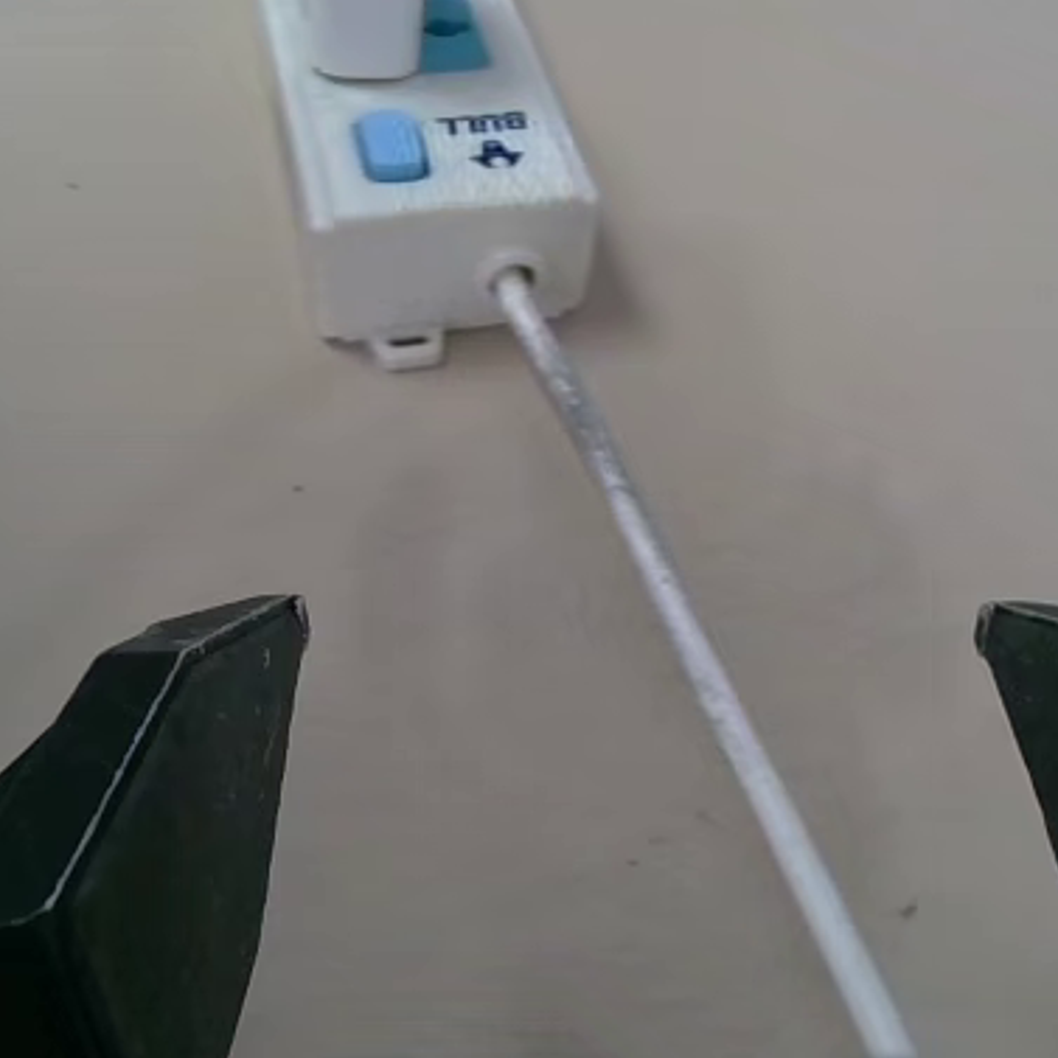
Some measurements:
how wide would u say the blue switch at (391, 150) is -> Just about 1.4 cm.
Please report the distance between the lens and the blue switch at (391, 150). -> The blue switch at (391, 150) sits about 22.0 cm away.
